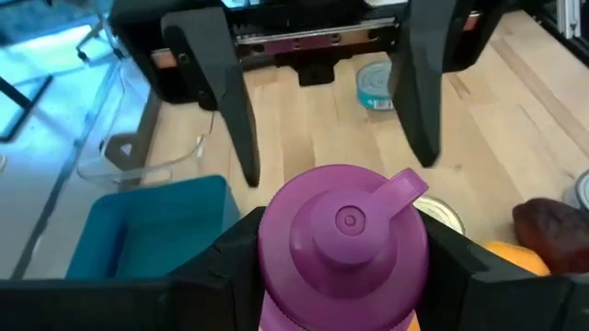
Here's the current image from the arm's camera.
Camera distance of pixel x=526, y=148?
approx. 39.2 cm

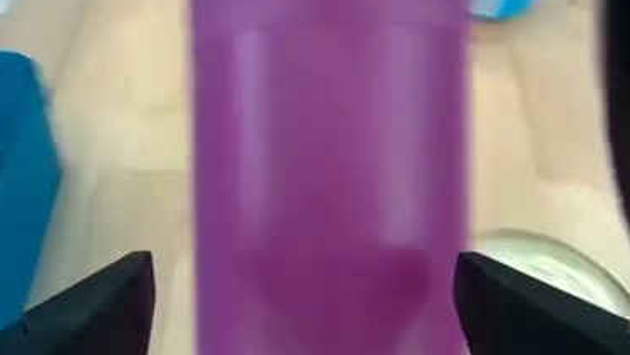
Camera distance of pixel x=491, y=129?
approx. 32.6 cm

